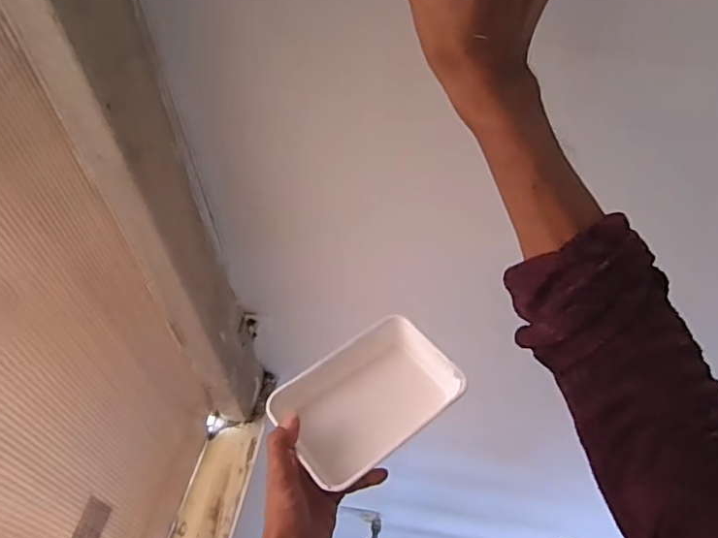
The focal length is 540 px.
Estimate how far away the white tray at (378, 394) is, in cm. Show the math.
Endpoints: (300, 461), (441, 351)
Real span ~ 17.4 cm
Apparent span = sqrt((441 - 300)**2 + (461 - 351)**2) = 179 px
Depth = focal length * real span / apparent span = 540 * 17.4 / 179 = 52.5 cm
